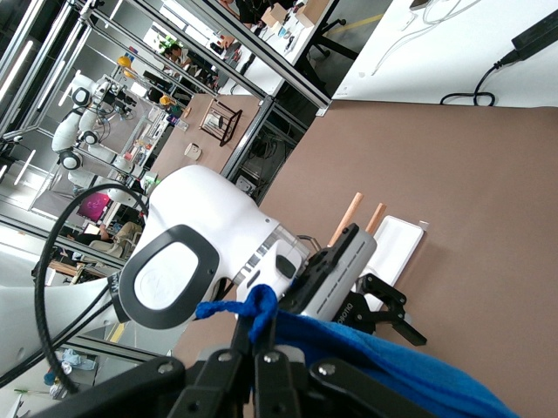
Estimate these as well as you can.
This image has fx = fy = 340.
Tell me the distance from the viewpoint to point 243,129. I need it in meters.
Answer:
about 1.883 m
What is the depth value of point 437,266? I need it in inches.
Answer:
about 24.1 in
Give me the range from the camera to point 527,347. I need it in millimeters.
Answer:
about 457 mm
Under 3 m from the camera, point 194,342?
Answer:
yes
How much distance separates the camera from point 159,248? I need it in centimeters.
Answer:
about 34.4 cm
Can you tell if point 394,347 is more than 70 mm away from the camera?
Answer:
yes
